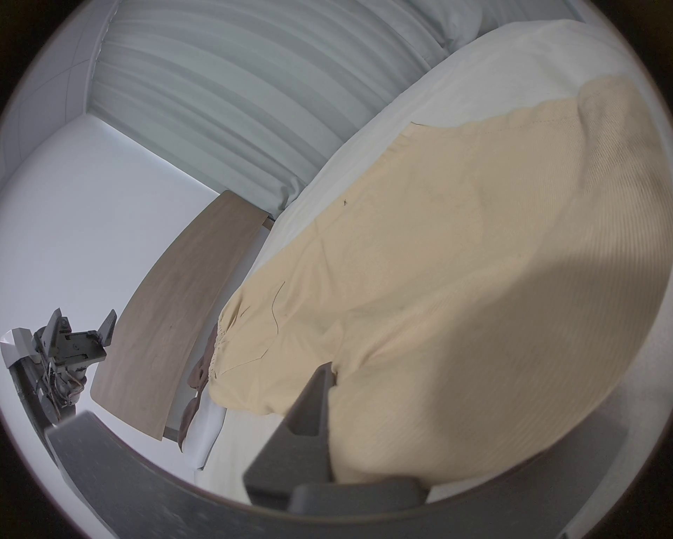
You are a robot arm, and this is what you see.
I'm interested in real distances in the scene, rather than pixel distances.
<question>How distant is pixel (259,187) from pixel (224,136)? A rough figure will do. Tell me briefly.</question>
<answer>Roughly 16 inches in a straight line.</answer>
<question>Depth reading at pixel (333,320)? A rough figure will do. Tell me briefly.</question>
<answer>Pixel (333,320) sits about 5 inches away.</answer>
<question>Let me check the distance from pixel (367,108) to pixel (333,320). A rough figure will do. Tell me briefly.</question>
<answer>It comes to 43 inches.</answer>
